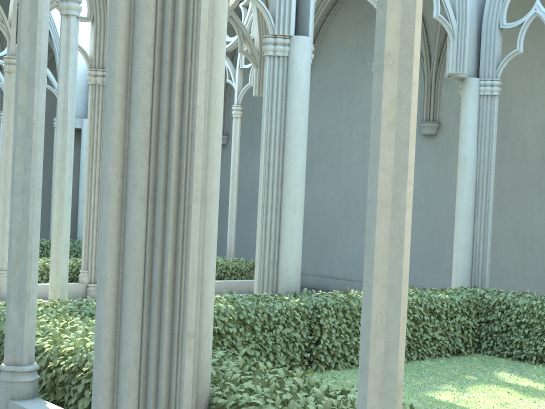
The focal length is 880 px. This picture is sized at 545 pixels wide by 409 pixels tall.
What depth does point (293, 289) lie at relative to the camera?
10.8 m

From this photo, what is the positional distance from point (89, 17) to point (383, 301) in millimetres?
12214

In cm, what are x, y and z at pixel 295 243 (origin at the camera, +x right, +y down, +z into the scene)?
(28, 48, 1082)

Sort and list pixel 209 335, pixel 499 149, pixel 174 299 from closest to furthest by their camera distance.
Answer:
pixel 174 299, pixel 209 335, pixel 499 149

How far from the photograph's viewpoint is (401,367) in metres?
3.26

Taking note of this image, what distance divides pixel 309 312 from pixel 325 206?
12277mm

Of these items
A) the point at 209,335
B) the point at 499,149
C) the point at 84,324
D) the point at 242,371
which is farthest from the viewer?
the point at 499,149

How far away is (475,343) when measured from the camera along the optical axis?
11.8 meters

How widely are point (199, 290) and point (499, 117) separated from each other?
14.9 meters

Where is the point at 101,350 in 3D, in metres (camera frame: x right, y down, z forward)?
(-0.85, 0.73, 4.41)

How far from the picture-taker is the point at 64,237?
920 centimetres

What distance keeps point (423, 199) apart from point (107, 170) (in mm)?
15951

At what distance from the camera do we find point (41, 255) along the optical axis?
21.9 meters

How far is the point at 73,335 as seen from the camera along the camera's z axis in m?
6.54

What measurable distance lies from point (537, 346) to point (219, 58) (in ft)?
26.0

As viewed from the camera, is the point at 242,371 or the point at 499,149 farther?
the point at 499,149

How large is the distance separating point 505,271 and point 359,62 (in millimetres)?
6643

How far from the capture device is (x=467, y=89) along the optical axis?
13.3 meters

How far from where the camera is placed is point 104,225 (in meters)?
4.42

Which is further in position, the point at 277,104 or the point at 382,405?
the point at 277,104

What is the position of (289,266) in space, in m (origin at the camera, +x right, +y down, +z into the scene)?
(0.21, 0.76, 10.81)

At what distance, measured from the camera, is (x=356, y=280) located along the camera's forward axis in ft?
70.1

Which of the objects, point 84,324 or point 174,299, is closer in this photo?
point 174,299
